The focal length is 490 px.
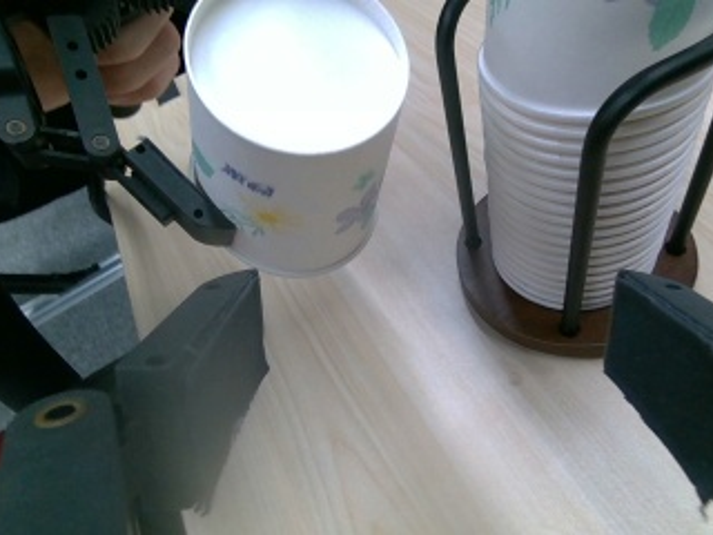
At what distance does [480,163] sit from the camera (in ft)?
0.93

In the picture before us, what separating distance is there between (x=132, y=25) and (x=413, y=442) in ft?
0.62

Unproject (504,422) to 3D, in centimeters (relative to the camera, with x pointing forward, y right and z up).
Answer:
(19.4, 6.1, -6.3)

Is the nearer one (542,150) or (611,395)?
(542,150)

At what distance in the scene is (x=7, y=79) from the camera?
5.80 inches

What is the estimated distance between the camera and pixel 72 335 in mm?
1182

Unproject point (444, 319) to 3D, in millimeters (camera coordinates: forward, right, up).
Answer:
(230, 43, -25)

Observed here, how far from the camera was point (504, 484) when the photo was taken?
181 millimetres

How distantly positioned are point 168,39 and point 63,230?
1416 millimetres

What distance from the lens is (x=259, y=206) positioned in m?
0.14

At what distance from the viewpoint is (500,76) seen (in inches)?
5.65

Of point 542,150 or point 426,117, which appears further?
point 426,117

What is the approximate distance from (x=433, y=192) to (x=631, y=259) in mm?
126

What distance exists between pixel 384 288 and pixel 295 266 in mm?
89

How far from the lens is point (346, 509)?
0.19 metres

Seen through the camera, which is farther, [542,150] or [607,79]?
[542,150]

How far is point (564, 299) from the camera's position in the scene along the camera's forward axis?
0.583 ft
